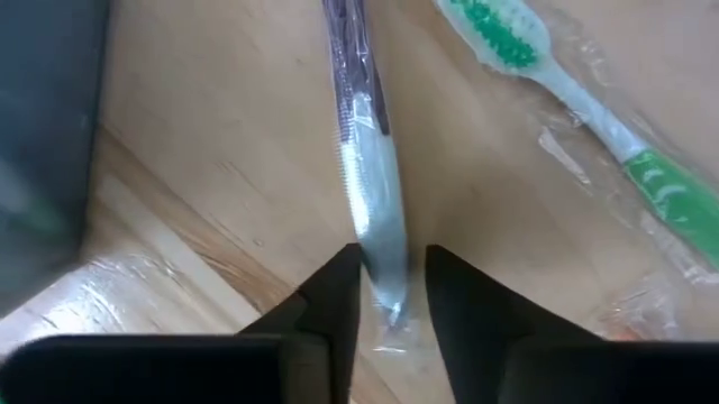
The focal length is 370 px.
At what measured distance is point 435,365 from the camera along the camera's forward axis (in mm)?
119

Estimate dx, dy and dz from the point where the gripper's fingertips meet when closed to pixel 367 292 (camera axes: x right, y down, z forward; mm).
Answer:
(-8, 8, 5)

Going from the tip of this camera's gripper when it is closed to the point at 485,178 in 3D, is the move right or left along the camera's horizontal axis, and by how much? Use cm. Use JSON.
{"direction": "right", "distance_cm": 2.4}

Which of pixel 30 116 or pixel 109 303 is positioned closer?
pixel 30 116

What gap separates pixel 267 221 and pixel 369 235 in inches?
1.26

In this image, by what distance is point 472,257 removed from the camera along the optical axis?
10.7 centimetres

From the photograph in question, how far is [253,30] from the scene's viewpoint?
0.314 ft

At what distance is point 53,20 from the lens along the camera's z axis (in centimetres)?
9.3

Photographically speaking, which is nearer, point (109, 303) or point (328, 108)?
point (328, 108)

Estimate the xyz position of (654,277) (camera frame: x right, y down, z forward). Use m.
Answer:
(0.084, 0.021, 0.104)

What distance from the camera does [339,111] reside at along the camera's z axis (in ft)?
0.31

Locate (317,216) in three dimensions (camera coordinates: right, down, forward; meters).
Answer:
(-0.013, 0.003, 0.108)

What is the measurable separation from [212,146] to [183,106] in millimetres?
14

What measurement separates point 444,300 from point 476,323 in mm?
18

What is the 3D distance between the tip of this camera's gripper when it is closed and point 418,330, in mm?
23

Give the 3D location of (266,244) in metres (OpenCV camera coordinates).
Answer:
(-0.029, 0.012, 0.112)

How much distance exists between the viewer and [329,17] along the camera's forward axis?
0.297 feet

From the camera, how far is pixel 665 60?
3.49 inches

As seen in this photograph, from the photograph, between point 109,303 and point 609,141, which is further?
point 109,303

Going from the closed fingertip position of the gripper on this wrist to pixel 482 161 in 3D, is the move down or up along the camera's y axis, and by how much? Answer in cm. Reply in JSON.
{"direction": "up", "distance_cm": 3.1}

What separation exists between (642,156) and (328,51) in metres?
0.09

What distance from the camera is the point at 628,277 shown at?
0.10m

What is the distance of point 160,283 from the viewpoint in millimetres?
120

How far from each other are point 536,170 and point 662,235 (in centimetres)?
4.1

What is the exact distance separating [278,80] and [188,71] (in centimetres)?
2.6
